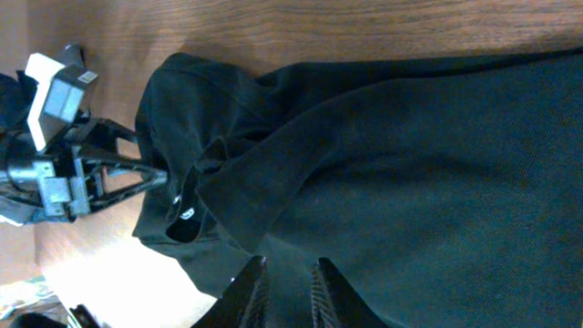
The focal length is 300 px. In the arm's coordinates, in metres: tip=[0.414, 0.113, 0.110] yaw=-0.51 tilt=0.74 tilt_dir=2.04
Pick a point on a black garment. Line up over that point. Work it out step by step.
Black garment: pixel (392, 167)
Going straight down, the gripper lands at: (399, 213)
Error right in the image ≈ -0.006 m
Error up in the image ≈ 0.029 m
Image right, in the arm's axes = (cos(yaw), sin(yaw)) = (cos(-0.51), sin(-0.51)) = (0.873, -0.488)
Image up, in the arm's axes = (-sin(yaw), cos(yaw)) = (0.488, 0.873)
Move = error right × image right + error up × image up = -0.006 × (0.873, -0.488) + 0.029 × (0.488, 0.873) = (0.009, 0.028) m
Target = tip + move = (0.414, 0.113) + (0.009, 0.028) = (0.423, 0.141) m
Length of the move = √(0.009² + 0.028²) = 0.029 m
Lined up to begin with (within 0.02 m)? 0.029 ≥ 0.02, so no
